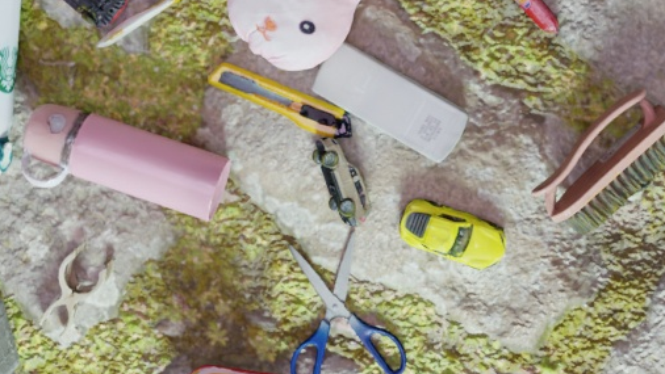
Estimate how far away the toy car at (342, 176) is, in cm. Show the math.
Opposite edges: (325, 137), (356, 226)
Actual span parallel to the image plane ≈ 9.1 cm
Span in the image = sqrt((356 - 325)^2 + (226 - 137)^2) = 94 px
Focal length ≈ 1210 px
Depth = focal length * actual span / span in the image = 1210 * 9.1 / 94 = 117.1 cm
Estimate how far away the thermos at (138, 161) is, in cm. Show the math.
Opposite edges: (23, 140), (227, 182)
Actual span parallel to the image plane ≈ 20.3 cm
Span in the image = sqrt((227 - 23)^2 + (182 - 140)^2) = 208 px
Depth = focal length * actual span / span in the image = 1210 * 20.3 / 208 = 118.1 cm
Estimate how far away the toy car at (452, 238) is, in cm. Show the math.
Opposite edges: (400, 216), (505, 252)
Actual span parallel to the image plane ≈ 10.6 cm
Span in the image = sqrt((505 - 400)^2 + (252 - 216)^2) = 111 px
Depth = focal length * actual span / span in the image = 1210 * 10.6 / 111 = 115.5 cm
